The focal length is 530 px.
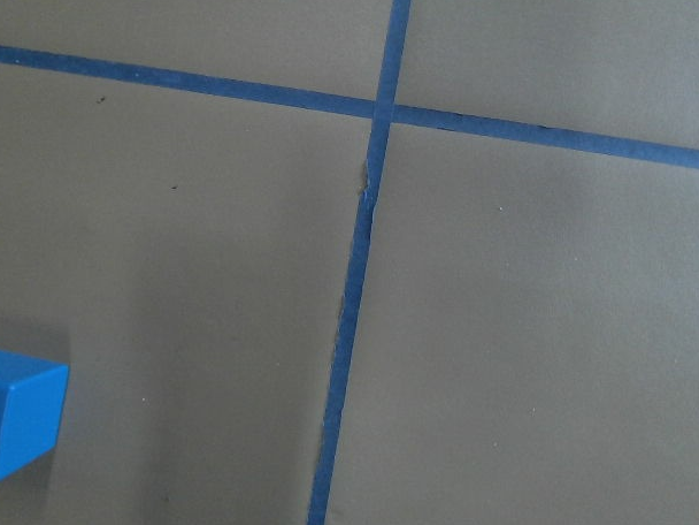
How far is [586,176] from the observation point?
29.3 cm

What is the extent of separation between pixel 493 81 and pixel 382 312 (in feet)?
0.469

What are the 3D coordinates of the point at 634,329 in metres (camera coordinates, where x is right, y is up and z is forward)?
(0.158, -0.037, 0.294)

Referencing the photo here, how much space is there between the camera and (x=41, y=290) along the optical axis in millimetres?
308

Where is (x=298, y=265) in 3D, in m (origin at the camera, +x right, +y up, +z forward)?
(-0.029, -0.002, 0.301)

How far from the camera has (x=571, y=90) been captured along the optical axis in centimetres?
29.2

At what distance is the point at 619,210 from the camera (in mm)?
293

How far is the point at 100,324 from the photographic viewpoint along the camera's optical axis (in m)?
0.307

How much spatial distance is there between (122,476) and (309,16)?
0.282m

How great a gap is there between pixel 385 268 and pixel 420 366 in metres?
0.058

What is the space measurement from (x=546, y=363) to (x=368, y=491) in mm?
123

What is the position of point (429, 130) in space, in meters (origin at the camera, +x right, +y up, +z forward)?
(0.045, 0.074, 0.296)

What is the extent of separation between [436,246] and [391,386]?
8.2cm

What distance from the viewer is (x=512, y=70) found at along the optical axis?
293 millimetres

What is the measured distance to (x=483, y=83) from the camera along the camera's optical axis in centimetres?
29.4

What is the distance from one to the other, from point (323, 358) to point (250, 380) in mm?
44

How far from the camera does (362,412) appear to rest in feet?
0.987

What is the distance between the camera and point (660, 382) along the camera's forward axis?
294 millimetres
